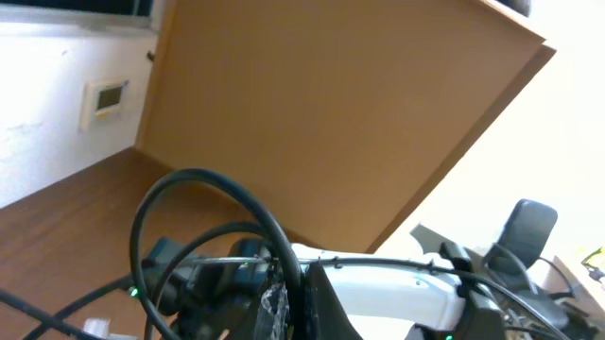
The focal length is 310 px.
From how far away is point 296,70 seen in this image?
0.801 meters

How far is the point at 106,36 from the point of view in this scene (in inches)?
25.92

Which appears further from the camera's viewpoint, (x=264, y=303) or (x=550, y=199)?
(x=550, y=199)

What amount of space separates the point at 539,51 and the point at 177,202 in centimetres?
97.4

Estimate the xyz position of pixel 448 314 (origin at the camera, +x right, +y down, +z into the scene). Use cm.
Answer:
(14.3, 14.2, 29.9)

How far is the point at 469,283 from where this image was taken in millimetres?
296

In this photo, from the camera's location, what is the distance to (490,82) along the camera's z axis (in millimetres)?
710

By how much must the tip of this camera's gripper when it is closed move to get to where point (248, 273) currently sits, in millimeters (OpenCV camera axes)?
(-53, 68, 207)

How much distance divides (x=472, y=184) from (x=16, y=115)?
2.673 m

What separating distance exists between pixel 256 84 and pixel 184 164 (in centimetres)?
36.8

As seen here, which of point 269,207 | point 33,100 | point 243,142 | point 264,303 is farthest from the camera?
point 269,207

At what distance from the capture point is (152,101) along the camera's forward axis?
3.039ft

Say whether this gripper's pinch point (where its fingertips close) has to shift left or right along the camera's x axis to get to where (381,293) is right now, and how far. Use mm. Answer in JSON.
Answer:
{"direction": "right", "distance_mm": 78}

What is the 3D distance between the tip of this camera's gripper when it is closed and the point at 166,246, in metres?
0.276

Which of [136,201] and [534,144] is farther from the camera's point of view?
[534,144]

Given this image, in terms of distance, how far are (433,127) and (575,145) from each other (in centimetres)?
214.2

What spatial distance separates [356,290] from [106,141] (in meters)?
0.835

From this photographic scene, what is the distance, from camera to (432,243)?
2.583m

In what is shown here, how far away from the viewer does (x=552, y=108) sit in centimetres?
211.3

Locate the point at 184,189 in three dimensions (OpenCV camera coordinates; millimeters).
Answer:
(-363, 58, 940)

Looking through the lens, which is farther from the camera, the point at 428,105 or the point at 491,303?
the point at 428,105

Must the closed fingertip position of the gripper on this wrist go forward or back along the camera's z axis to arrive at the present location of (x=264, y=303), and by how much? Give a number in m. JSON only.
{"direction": "back", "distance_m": 0.028}

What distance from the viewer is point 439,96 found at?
2.453 ft

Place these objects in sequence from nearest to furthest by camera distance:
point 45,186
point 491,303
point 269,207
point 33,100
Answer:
point 491,303, point 33,100, point 45,186, point 269,207

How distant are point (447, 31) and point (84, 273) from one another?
0.924 m

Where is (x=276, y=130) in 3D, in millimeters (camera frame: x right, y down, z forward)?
(-77, -114, 881)

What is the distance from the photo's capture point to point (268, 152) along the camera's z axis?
3.002ft
